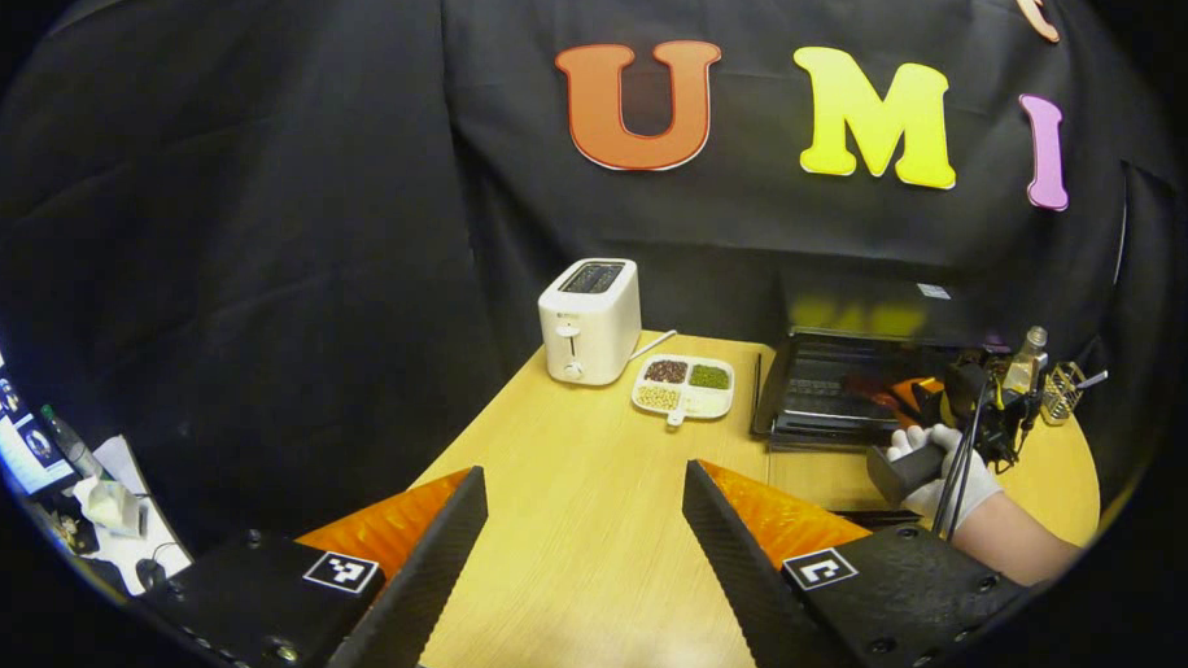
Is the small white tray located at (664,396) narrower than a width of 300 millimeters? -> Yes
From the small white tray located at (664,396) to the white toaster located at (589,301): what is the 3D move in camera-relative left/right, up/down and forward/back? Report lengths in millimeters. -> Left: 106 millimeters, then up: 151 millimeters, then forward: 10 millimeters
